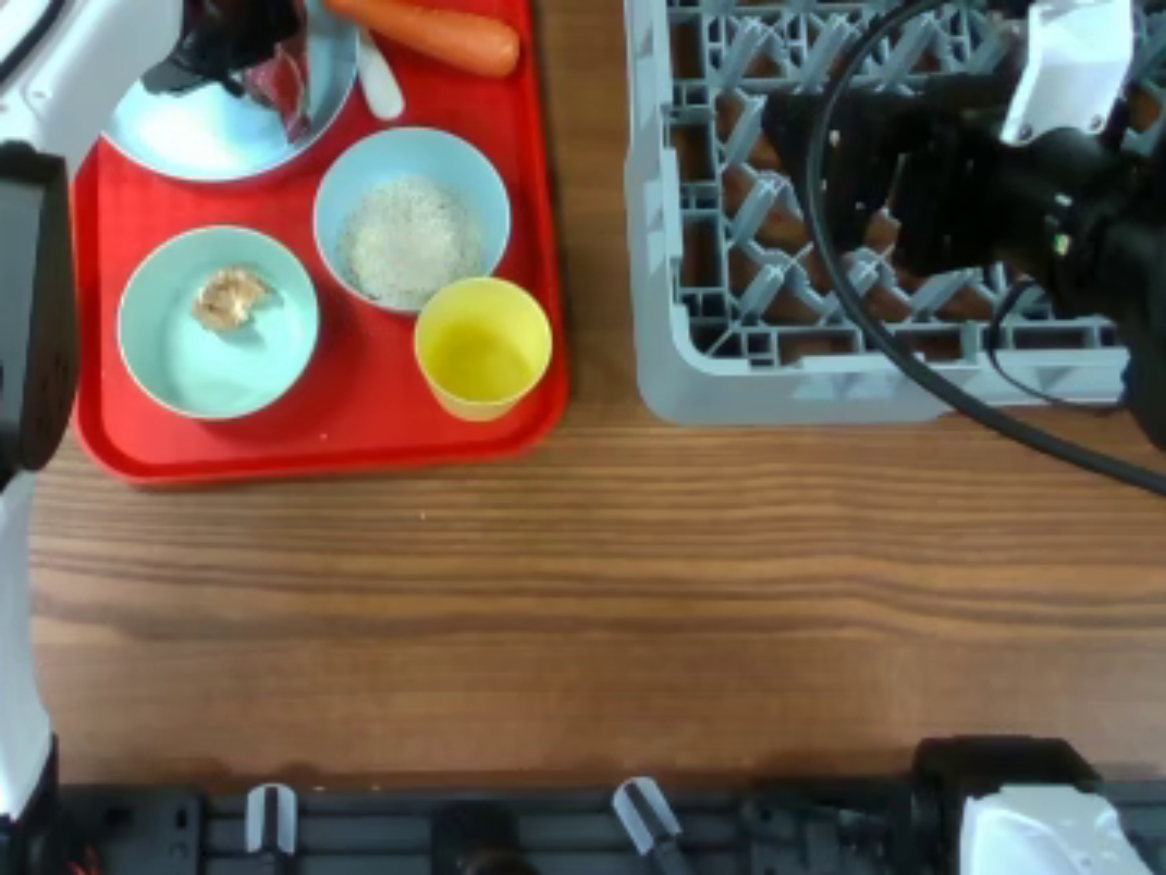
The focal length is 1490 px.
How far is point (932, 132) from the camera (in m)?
0.56
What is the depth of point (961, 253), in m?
0.59
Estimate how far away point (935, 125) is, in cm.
56.1
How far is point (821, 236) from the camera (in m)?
0.59
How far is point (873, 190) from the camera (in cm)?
57.9
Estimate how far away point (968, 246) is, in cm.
59.1
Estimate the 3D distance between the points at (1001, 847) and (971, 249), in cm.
26.2
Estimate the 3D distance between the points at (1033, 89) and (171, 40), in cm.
38.2
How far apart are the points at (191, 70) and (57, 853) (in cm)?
43.5
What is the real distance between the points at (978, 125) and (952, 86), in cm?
12.3
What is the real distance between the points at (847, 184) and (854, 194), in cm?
0.5
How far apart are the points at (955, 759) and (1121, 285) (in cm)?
27.6
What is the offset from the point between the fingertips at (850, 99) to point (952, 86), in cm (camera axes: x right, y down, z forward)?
4.8, -0.7, 0.9
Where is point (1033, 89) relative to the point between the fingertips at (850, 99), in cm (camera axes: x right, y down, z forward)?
7.1, -0.1, -2.6
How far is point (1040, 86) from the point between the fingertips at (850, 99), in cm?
7.8
